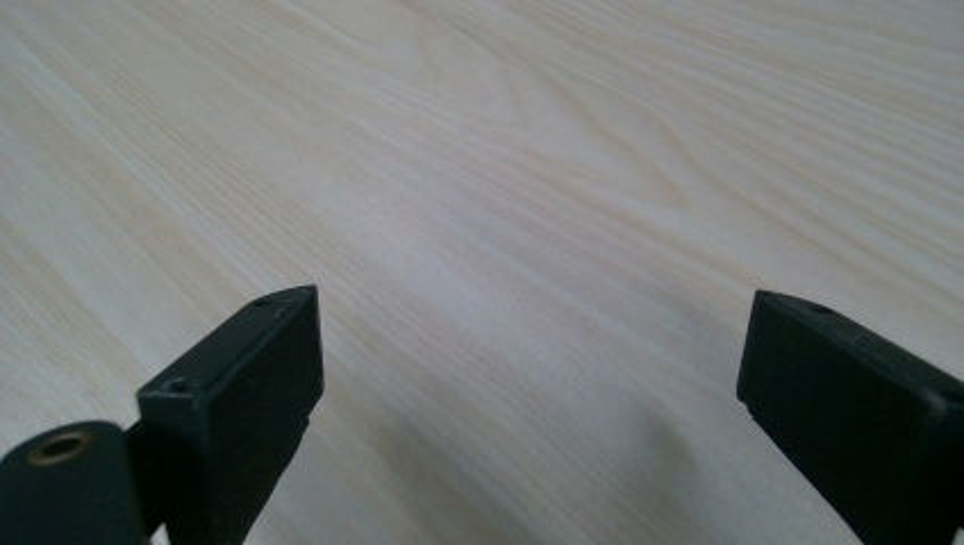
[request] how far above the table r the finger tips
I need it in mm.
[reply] 18 millimeters
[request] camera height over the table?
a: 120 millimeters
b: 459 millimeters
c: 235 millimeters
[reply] a
